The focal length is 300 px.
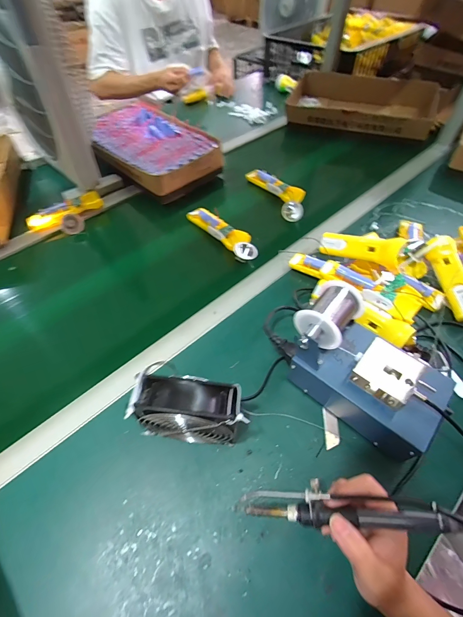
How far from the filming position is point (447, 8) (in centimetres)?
91.3

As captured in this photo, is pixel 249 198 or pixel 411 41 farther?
pixel 411 41

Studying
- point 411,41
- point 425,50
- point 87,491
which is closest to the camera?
point 87,491

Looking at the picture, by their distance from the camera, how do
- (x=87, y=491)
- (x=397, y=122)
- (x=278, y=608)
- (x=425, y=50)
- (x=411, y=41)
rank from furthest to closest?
(x=411, y=41) > (x=425, y=50) > (x=397, y=122) > (x=87, y=491) > (x=278, y=608)

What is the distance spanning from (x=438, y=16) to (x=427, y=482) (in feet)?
4.459

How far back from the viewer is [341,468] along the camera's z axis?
0.383 meters

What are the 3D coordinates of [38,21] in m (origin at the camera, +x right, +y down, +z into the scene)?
(-0.315, -0.470, 0.486)

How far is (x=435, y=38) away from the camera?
970 mm

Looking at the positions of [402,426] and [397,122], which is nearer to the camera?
[402,426]

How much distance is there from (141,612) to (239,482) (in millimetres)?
158

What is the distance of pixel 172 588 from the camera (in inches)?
12.68

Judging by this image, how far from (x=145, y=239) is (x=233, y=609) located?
2.708 ft

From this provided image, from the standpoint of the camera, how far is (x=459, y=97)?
0.807 meters

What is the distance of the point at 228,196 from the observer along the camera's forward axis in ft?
2.695

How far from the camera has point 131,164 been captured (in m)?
0.718

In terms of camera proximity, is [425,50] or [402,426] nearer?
[402,426]

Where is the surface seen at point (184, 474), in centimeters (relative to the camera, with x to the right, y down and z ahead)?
(-6.1, 21.6, 38.7)

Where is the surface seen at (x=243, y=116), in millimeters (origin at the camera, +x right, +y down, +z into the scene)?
(40, -654, 1013)

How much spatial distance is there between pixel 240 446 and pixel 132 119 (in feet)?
2.905

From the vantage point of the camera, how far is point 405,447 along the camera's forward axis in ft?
1.152

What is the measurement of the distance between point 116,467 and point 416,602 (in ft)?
1.137

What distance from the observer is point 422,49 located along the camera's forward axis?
1.010 m

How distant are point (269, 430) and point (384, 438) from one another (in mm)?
145
